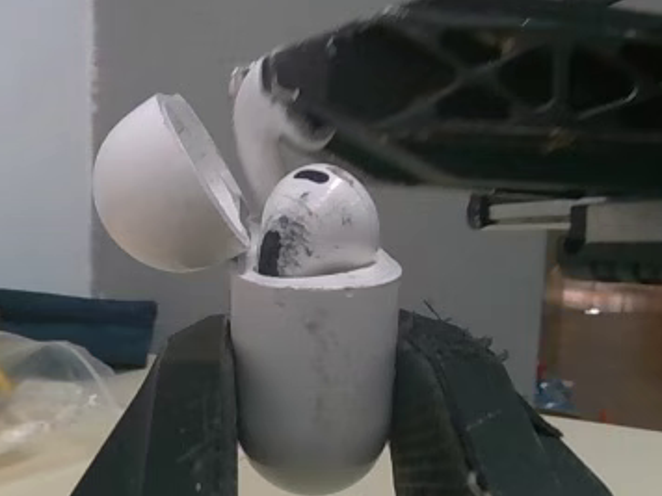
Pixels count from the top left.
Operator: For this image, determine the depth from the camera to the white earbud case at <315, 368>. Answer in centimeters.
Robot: 7.9 centimeters.
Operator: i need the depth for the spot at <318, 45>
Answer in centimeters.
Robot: 9.7 centimeters.
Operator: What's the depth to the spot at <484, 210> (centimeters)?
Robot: 16.4 centimeters.
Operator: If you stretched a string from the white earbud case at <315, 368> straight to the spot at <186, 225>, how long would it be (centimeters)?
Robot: 2.3 centimeters.
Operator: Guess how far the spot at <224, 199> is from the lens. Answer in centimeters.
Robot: 8.7 centimeters.
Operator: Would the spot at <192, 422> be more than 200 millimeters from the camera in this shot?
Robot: No.
